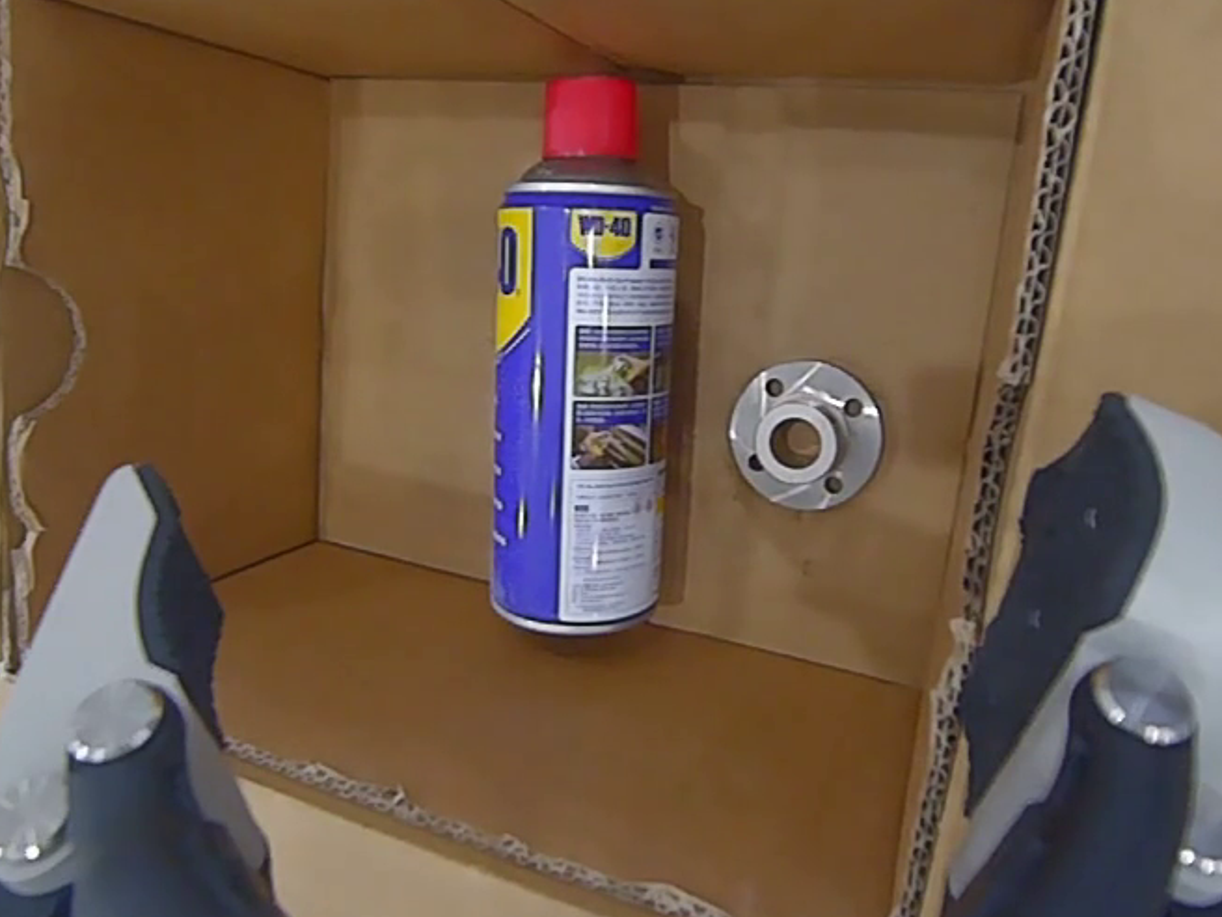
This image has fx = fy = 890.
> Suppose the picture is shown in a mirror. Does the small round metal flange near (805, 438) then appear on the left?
Yes.
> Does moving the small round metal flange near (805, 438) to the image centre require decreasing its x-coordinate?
Yes.
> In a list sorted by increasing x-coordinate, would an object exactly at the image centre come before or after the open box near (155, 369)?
After.
